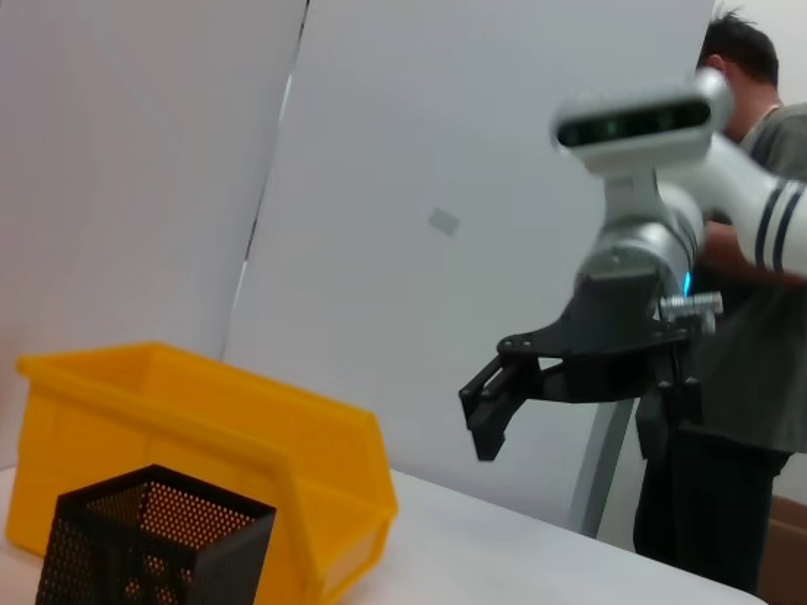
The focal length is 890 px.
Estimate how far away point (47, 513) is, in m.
0.54
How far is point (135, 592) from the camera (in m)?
0.38
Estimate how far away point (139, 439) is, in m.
0.52
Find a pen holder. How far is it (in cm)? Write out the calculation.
Pixel: (154, 558)
Edge pixels: (48, 547), (254, 590)
Apparent span = √((254 − 48)² + (590 − 547)²) = 210 px
Physical span ≈ 9.4 cm
Depth = focal length × physical span ÷ apparent span = 890 × 9.4 ÷ 210 = 39.8 cm
